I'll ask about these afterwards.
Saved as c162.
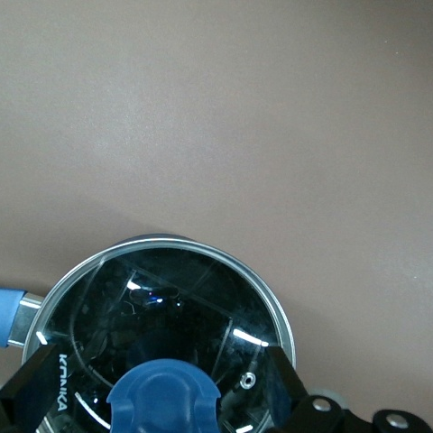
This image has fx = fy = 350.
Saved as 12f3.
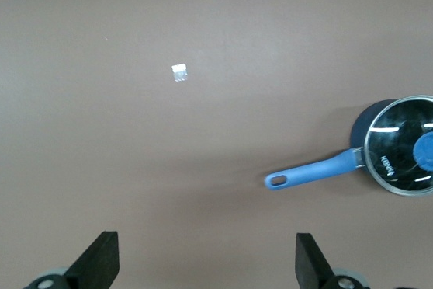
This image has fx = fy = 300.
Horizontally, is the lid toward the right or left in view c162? left
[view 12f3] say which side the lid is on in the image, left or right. right
